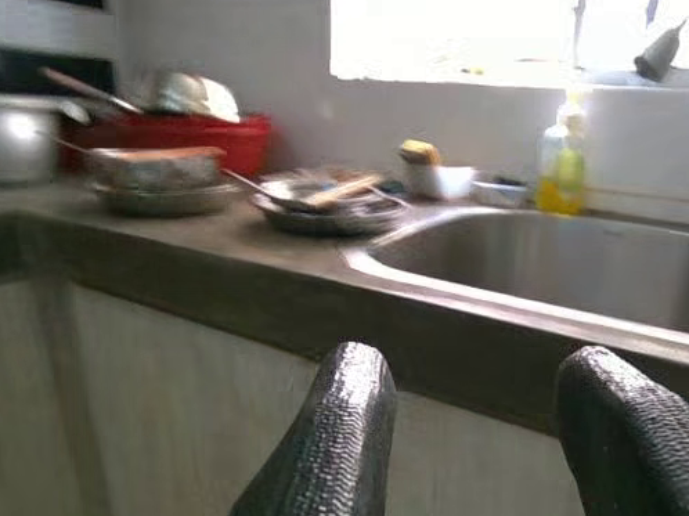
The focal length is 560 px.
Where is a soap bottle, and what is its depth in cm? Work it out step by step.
Position in the image: (562, 165)
Edges: (558, 212), (566, 102)
Apparent span = √((566 - 558)² + (212 - 102)²) = 110 px
Real span ≈ 16.7 cm
Depth = focal length × real span / apparent span = 560 × 16.7 / 110 = 85.0 cm
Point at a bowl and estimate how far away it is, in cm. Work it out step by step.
Position in the image: (179, 169)
Edges: (154, 150), (155, 192)
Apparent span = √((155 - 154)² + (192 - 150)²) = 42 px
Real span ≈ 5.1 cm
Depth = focal length × real span / apparent span = 560 × 5.1 / 42 = 68.0 cm
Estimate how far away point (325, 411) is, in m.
0.073
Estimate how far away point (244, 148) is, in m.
1.022
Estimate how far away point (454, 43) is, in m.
1.155
